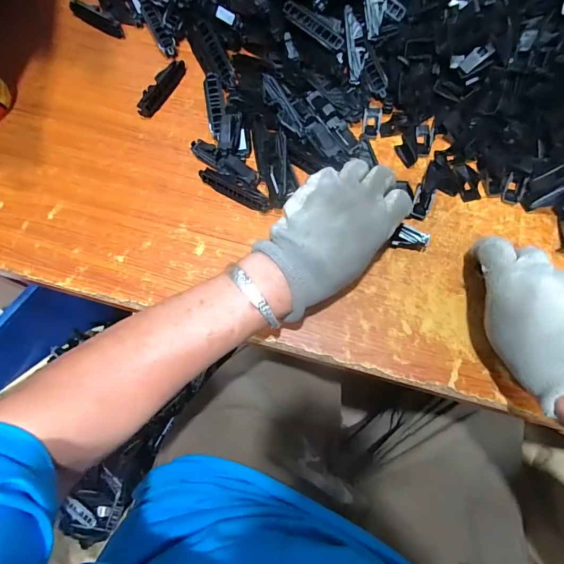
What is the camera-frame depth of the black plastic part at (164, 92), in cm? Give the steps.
Edges: (183, 61), (140, 115)
True span across the view ≈ 7.9 cm
Span in the image = √((183 − 140)² + (115 − 61)²) = 69 px
Focal length ≈ 370 px
Depth = focal length × true span / span in the image = 370 × 7.9 / 69 = 42.4 cm
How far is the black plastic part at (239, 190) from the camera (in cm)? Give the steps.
Edges: (198, 173), (271, 207)
True span across the view ≈ 8.2 cm
Span in the image = √((271 − 198)² + (207 − 173)²) = 81 px
Depth = focal length × true span / span in the image = 370 × 8.2 / 81 = 37.5 cm
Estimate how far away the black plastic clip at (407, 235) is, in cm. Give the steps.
Edges: (393, 234), (427, 246)
True span across the view ≈ 3.5 cm
Span in the image = √((427 − 393)² + (246 − 234)²) = 36 px
Depth = focal length × true span / span in the image = 370 × 3.5 / 36 = 36.0 cm
